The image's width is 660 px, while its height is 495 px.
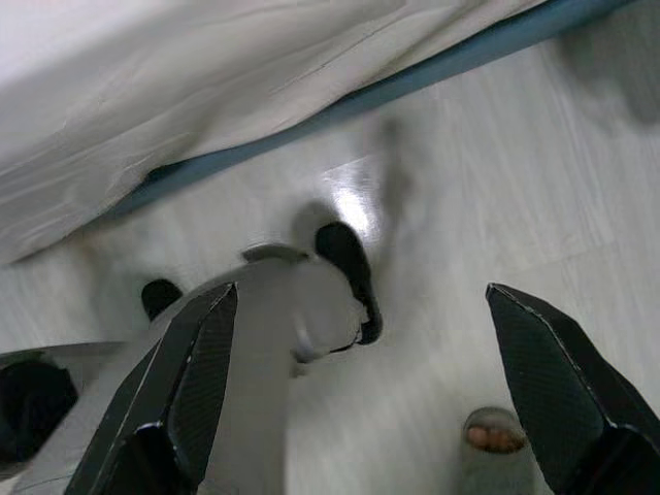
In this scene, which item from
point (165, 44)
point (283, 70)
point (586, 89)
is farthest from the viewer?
point (586, 89)

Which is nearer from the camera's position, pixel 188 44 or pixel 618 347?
pixel 188 44

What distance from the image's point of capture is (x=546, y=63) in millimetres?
557

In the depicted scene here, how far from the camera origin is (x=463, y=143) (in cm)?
57.4

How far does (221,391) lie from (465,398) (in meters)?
0.605

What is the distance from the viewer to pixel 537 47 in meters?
0.555

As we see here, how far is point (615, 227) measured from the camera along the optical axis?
0.566 metres

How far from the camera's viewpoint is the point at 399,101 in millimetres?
578

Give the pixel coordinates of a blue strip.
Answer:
(442, 62)

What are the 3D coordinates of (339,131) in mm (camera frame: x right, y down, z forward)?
(14, -156, 592)

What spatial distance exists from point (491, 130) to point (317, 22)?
0.438 metres

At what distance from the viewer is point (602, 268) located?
57.6 cm

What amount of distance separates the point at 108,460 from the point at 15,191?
257 mm

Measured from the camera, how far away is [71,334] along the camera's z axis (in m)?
0.674

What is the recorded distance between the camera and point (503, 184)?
1.888 feet

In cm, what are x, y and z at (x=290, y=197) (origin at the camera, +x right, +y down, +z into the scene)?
(-5.8, -6.5, 61.1)

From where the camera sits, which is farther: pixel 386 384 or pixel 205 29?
pixel 386 384

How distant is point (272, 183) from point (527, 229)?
36.8 centimetres

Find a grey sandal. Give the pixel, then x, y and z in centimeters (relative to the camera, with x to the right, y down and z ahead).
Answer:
[496, 434], at (24.5, 28.4, 60.9)
